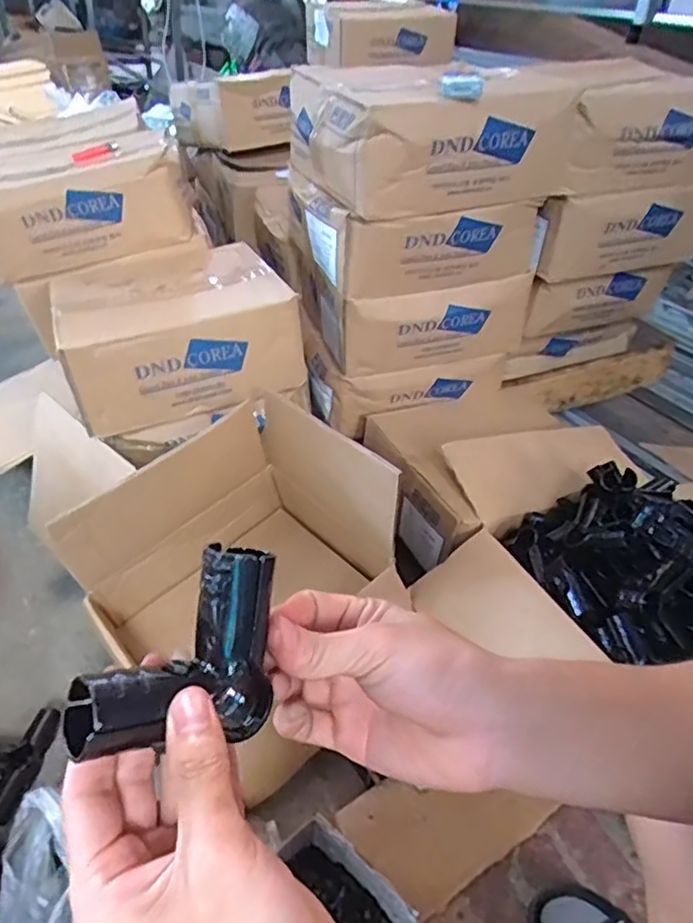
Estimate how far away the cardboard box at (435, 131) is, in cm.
91.7
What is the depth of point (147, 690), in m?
0.254
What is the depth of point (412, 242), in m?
0.918
